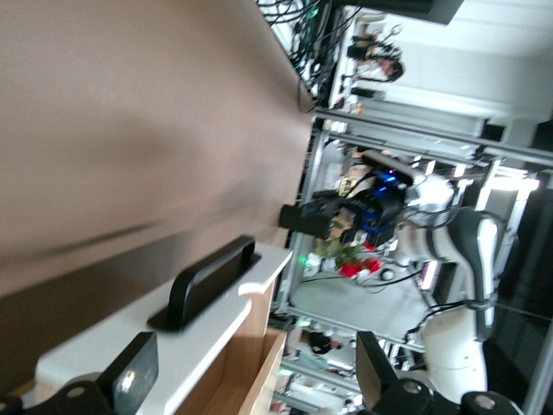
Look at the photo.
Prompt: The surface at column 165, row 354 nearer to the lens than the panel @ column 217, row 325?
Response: yep

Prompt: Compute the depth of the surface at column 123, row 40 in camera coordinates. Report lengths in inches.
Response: 12.9in

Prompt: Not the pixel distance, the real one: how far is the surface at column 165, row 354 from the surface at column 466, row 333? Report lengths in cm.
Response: 60.4cm

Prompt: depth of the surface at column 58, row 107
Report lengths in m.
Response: 0.278m

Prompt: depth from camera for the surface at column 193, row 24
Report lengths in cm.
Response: 43.7cm

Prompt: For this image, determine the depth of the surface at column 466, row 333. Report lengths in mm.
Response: 633mm

